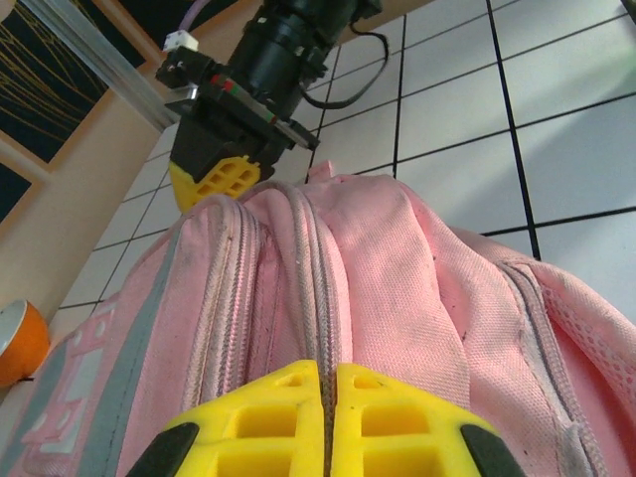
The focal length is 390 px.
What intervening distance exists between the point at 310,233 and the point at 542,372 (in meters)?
0.09

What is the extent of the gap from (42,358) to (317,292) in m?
0.52

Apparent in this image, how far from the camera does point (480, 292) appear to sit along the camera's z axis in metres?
0.13

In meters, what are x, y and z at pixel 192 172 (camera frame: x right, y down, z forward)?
(-0.083, -0.046, 0.263)

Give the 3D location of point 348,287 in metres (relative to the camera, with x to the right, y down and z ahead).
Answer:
(0.010, 0.015, 0.123)

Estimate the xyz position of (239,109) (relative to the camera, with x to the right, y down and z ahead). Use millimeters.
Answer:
(-47, -81, 242)

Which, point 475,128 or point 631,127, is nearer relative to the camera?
point 631,127

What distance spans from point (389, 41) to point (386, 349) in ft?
1.64

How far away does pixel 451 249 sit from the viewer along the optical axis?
0.14 m

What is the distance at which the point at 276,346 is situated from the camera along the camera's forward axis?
11.9 centimetres

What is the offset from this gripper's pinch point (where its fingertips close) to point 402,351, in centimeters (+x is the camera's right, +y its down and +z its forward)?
(2.3, -0.3, 1.7)

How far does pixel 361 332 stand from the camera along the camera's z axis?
0.374 feet

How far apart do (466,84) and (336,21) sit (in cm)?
17.3

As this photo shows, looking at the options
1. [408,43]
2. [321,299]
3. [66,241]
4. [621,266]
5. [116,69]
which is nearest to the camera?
[321,299]

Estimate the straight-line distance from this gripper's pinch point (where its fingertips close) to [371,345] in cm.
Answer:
2.3

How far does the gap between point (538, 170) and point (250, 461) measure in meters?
0.29

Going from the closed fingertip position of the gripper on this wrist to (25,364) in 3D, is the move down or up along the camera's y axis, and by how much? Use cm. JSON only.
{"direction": "down", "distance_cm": 11.4}

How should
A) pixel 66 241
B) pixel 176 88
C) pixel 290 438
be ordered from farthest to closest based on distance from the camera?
pixel 66 241 > pixel 176 88 > pixel 290 438

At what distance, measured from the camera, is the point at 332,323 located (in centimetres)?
10.7

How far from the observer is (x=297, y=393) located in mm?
76

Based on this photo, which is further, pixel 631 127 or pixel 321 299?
pixel 631 127

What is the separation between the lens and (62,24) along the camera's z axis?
665mm

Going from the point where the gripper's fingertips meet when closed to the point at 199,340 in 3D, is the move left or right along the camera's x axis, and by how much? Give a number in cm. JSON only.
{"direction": "left", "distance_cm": 3.6}

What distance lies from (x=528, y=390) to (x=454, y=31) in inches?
17.32

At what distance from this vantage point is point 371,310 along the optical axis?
0.12 m

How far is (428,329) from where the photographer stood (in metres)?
0.12

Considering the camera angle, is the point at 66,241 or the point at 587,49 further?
the point at 66,241
